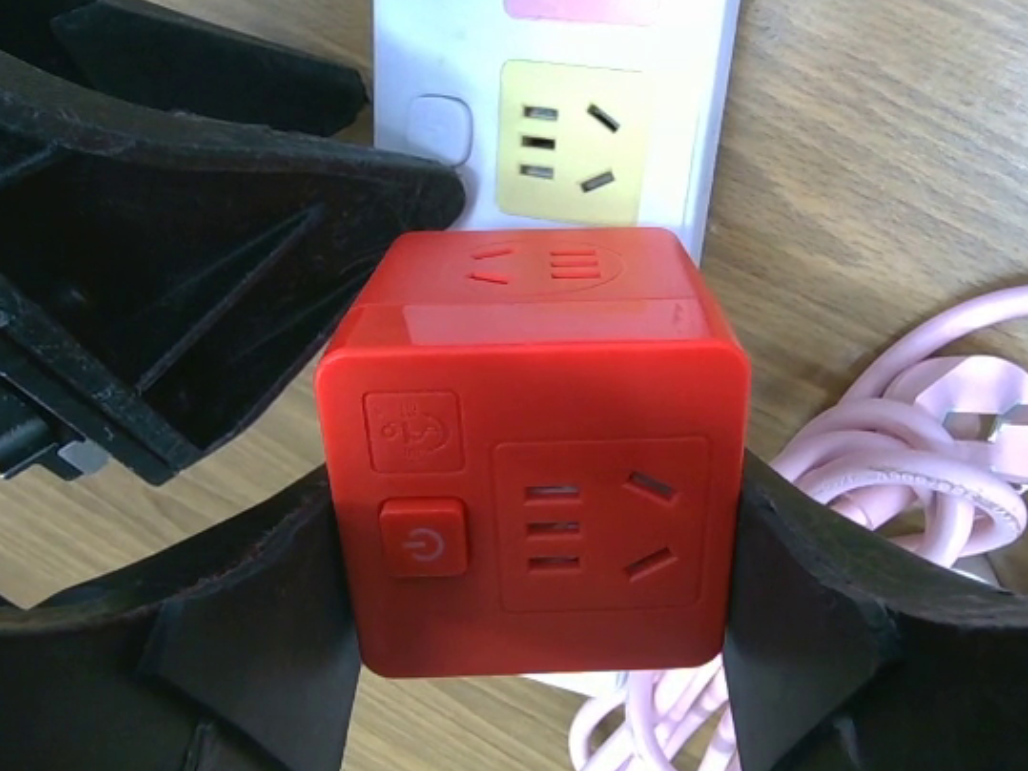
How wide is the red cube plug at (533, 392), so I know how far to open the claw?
58 millimetres.

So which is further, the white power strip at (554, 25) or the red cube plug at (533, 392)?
The white power strip.

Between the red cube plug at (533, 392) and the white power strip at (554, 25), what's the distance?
92 millimetres.

